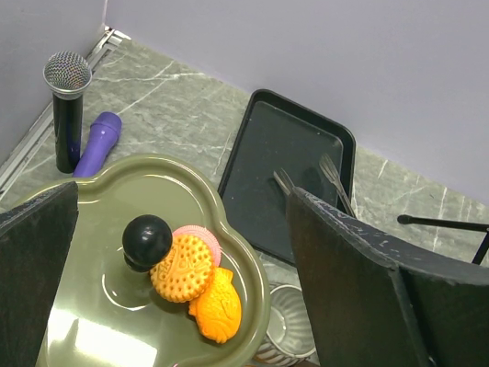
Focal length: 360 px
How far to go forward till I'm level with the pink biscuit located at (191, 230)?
About 5 centimeters.

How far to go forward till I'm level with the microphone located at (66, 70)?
About 24 centimeters.

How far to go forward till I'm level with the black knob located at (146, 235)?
About 1 centimeter.

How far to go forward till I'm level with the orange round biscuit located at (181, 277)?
About 1 centimeter.

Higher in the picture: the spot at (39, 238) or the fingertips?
In the picture, the fingertips appear higher than the spot at (39, 238).

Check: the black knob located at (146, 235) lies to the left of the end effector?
Yep.

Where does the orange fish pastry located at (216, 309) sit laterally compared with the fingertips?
2 centimeters right.

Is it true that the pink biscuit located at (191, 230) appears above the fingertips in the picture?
Nope.

